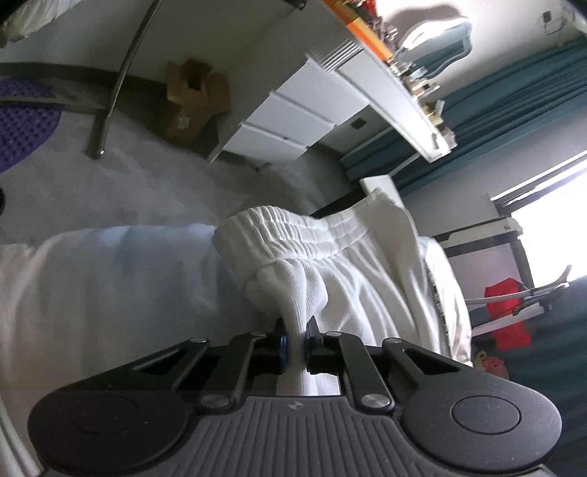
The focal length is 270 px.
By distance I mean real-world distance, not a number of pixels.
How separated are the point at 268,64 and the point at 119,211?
74.2 cm

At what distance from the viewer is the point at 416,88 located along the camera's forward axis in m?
1.175

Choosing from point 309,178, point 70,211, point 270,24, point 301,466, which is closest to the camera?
point 301,466

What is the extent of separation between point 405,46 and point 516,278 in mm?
1486

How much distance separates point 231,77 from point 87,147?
2.177 ft

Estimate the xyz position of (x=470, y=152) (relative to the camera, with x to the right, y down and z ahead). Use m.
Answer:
(1.143, -0.638, 1.421)

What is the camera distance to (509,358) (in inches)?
45.56

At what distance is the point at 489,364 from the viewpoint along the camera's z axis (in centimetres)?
111.7

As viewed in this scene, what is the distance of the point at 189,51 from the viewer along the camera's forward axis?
872 mm

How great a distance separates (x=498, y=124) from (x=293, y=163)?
1.401m

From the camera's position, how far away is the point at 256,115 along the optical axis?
0.905 m

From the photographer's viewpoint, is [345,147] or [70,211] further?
[345,147]

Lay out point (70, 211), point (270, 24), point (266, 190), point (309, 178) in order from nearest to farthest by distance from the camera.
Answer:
point (70, 211) < point (270, 24) < point (266, 190) < point (309, 178)

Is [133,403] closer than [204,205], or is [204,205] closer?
[133,403]

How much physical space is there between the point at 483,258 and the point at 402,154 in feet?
2.870

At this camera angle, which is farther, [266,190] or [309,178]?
[309,178]

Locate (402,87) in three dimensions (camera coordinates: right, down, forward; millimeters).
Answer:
(430, -644, 883)

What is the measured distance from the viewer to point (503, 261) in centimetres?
135.7

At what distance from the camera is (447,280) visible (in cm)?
61.9

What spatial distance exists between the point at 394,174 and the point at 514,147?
3.003 feet

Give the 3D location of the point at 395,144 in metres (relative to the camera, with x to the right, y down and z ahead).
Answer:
(0.699, -0.728, 1.686)

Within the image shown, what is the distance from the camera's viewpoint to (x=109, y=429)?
4.0cm

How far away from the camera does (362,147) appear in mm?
1831
